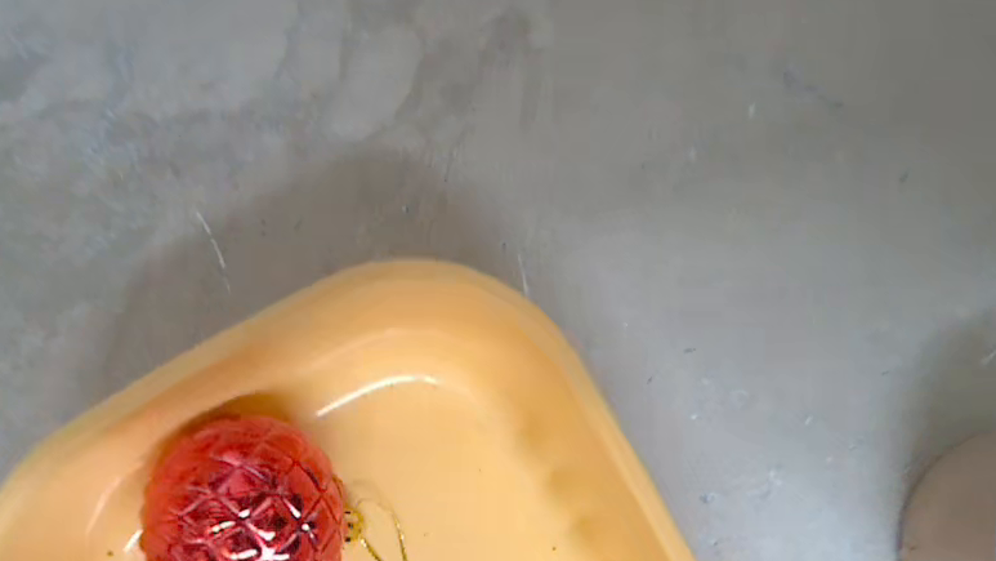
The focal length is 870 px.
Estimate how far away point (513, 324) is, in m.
0.233
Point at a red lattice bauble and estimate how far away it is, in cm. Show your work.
Position in the image: (240, 504)
Opposite edges: (143, 524), (345, 524)
Apparent size = 345 - 143 = 202 px
Actual size ≈ 5.2 cm
Distance from the camera = focal length · actual size / apparent size = 870 · 5.2 / 202 = 22.4 cm
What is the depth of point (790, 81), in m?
0.305
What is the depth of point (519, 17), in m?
0.304
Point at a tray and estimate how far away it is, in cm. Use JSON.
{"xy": [446, 396], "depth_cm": 27.7}
